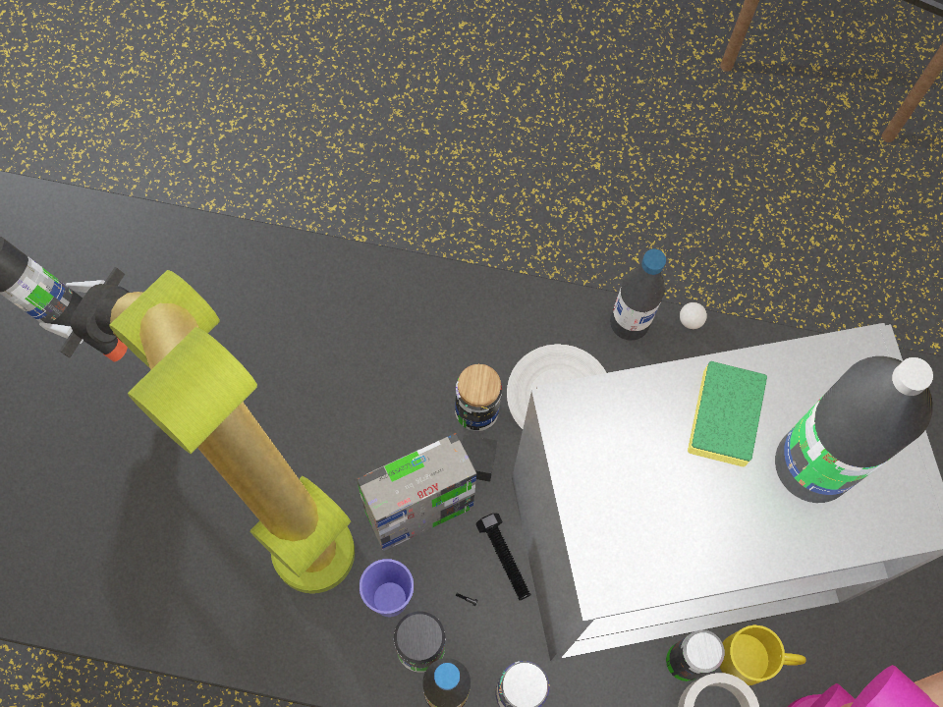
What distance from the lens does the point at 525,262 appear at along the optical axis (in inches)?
101.67

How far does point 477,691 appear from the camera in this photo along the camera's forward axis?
1692mm

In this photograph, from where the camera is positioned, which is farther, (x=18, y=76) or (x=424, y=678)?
(x=18, y=76)

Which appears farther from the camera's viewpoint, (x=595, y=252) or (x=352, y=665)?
(x=595, y=252)

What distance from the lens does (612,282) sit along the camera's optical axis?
101.27 inches

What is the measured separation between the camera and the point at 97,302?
1560 mm

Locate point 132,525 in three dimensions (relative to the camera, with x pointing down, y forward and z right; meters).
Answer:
(0.242, 1.757, -0.477)

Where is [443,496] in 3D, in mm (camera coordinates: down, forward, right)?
(184, 1613, -36)

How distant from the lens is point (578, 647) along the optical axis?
170.1 cm

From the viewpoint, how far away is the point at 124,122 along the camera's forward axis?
8.762 ft

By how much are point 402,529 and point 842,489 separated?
617 millimetres

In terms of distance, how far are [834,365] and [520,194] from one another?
1304 mm

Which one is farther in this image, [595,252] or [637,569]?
[595,252]

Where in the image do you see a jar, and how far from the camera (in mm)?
(523, 685), 1566 mm

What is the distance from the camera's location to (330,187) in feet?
8.63

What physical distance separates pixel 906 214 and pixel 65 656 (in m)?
1.90

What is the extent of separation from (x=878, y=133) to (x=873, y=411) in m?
1.74

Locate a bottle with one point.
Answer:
(856, 427)

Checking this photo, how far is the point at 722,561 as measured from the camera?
1.34m
